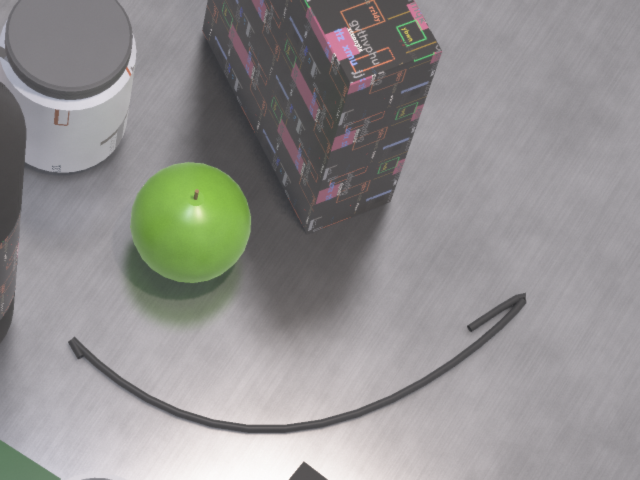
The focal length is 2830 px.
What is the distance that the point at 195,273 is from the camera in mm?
1736

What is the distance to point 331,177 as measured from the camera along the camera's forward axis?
1.73 metres

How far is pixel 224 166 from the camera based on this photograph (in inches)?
71.43

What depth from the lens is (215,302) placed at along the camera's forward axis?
1.77 meters

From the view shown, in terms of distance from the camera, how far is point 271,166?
1.82 meters

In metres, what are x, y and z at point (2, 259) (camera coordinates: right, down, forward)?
(-0.182, 0.011, 1.625)

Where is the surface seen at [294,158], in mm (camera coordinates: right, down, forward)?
(-16, -51, 1767)

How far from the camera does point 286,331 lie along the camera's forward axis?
177.1 cm

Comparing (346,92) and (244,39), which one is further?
(244,39)

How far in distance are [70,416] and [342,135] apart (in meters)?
0.24

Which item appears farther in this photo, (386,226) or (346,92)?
(386,226)

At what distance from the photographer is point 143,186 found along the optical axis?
1.75 metres

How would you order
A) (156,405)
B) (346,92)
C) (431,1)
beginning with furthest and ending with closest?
(431,1)
(156,405)
(346,92)

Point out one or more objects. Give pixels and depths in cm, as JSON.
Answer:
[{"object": "jar", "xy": [69, 78], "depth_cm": 170.2}]

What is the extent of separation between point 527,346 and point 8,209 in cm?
38.3

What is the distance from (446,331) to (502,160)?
0.13 meters

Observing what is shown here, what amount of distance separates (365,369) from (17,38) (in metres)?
0.30

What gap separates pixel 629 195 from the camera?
1.84m
